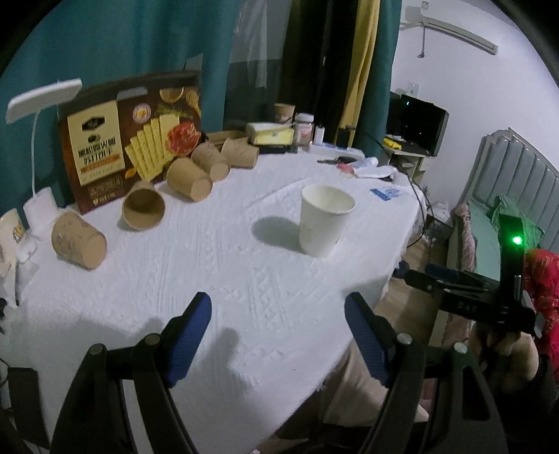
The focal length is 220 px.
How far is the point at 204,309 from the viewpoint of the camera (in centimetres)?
10.7

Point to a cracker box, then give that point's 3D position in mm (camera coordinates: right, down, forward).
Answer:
(129,140), at (-308, -206, 337)

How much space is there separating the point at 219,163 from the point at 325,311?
1.219 ft

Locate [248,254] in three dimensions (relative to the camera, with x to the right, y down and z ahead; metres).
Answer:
(-0.039, 0.022, 0.294)

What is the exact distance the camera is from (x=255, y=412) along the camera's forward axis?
142 millimetres

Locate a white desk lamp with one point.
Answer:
(38,105)

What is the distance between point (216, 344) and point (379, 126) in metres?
1.29

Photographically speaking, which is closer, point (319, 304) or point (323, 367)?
point (323, 367)

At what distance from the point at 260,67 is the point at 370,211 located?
1369 mm

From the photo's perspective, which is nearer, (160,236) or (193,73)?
(160,236)

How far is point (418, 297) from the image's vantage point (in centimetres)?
118.1

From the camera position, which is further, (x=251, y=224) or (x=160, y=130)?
(x=160, y=130)

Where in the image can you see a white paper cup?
(323, 220)

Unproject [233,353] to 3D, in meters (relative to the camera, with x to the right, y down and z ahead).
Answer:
(-0.042, 0.112, 0.186)

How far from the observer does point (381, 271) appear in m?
0.29

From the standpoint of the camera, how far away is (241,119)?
1.29m

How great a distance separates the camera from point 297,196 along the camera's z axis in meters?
0.43

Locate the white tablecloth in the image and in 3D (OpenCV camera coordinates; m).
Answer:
(210, 279), at (-0.082, 0.051, 0.252)

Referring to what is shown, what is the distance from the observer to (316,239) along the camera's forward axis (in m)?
0.28

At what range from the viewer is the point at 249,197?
418mm

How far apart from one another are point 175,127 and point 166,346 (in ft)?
1.59
